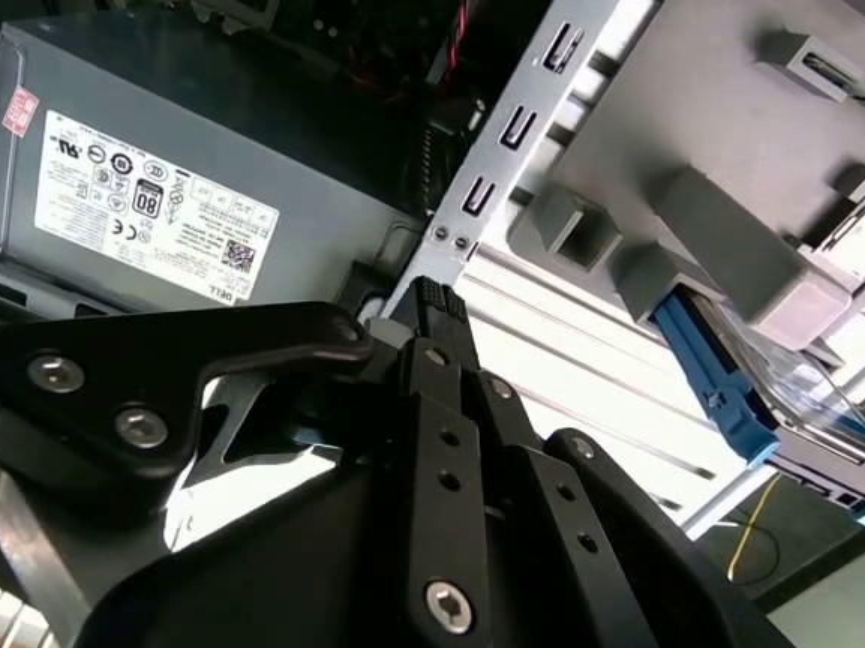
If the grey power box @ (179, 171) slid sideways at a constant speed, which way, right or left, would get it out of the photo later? right
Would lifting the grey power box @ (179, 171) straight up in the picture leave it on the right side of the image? no
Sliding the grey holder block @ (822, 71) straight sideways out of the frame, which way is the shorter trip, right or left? right
